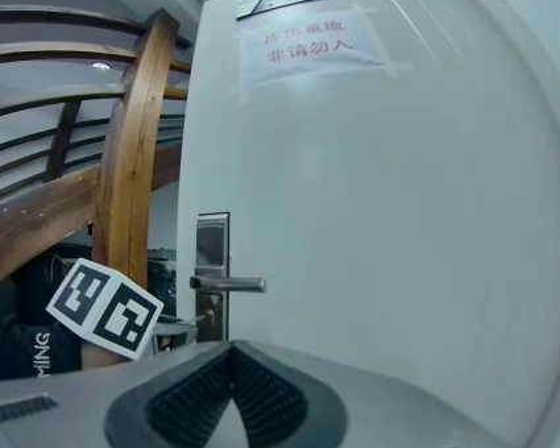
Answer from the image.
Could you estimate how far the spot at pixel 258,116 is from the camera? about 0.369 m
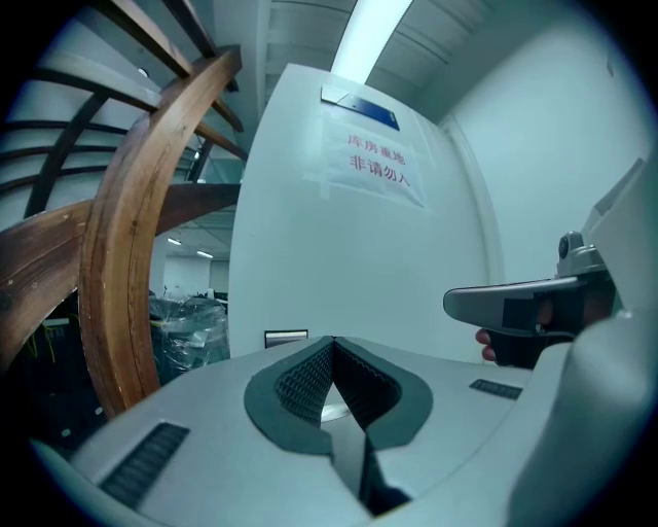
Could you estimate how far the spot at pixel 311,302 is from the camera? about 0.248 m
